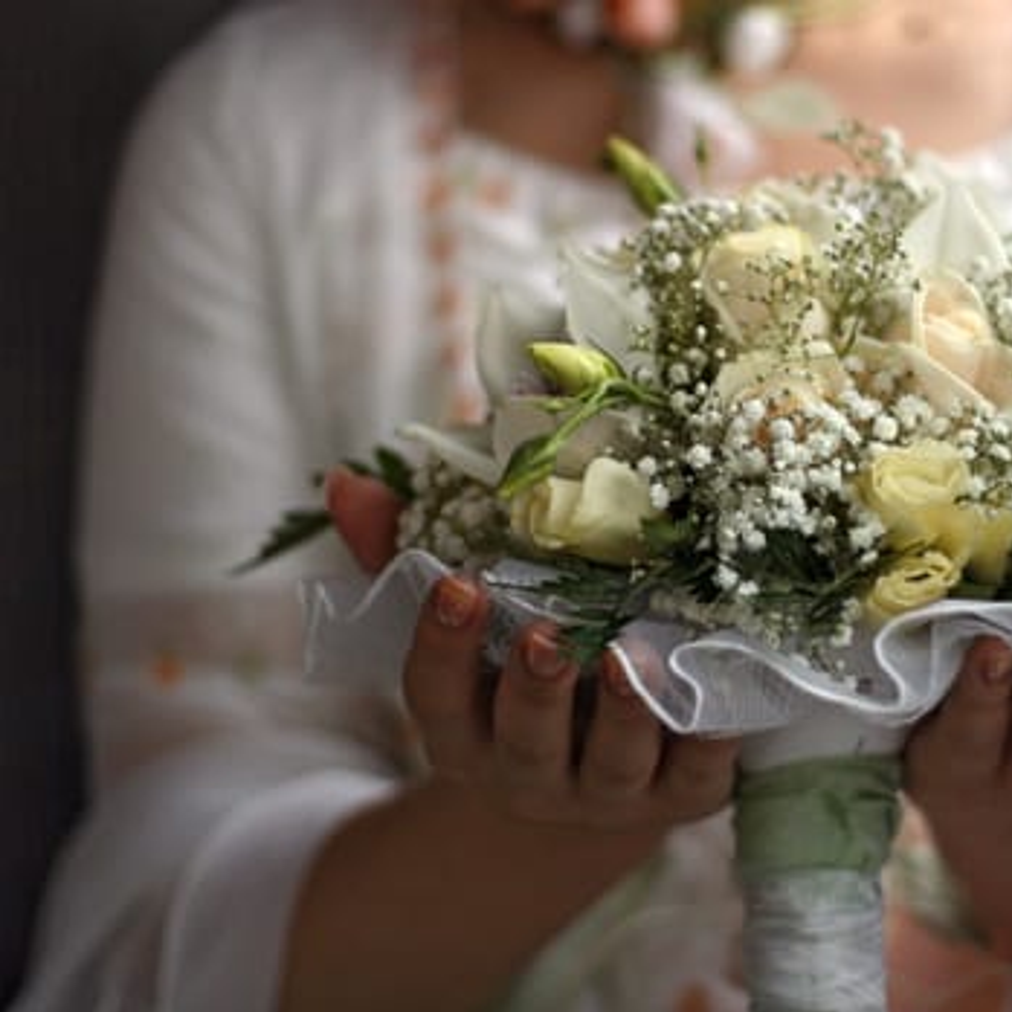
Along the camera's viewing axis, the yellow-white rose @ (587, 514) is 85.3 cm out.
